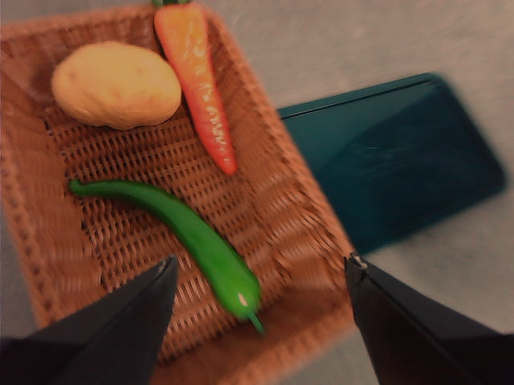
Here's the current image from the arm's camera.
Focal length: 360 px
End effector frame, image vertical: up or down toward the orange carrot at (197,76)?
Up
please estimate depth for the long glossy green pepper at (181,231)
~26.7cm
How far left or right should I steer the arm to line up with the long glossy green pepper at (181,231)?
Left by 6.0cm
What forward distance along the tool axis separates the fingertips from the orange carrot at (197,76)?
~20.2cm
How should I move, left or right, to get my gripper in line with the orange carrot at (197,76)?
Left
